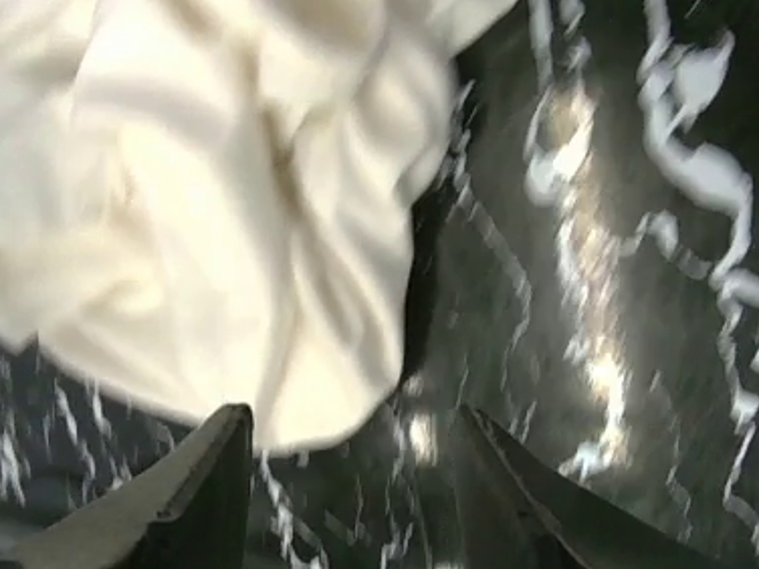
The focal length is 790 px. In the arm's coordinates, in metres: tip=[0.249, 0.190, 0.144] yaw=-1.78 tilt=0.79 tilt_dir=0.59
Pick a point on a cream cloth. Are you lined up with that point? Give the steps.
Cream cloth: at (210, 91)
Going straight down, the gripper lands at: (602, 264)
Offset right in the image ≈ -0.105 m
Offset up in the image ≈ 0.053 m
Image right, in the arm's axes = (cos(yaw), sin(yaw)) = (cos(-1.78), sin(-1.78)) = (-0.208, -0.978)
Image up, in the arm's axes = (-sin(yaw), cos(yaw)) = (0.978, -0.208)
Move = offset right · image right + offset up · image up = -0.105 · (-0.208, -0.978) + 0.053 · (0.978, -0.208) = (0.074, 0.092) m
Goal = tip + move = (0.249, 0.190) + (0.074, 0.092) = (0.323, 0.282) m
Distance to move = √(0.074² + 0.092²) = 0.118 m
Lined up (within 0.02 m)? 0.118 ≥ 0.02, so no
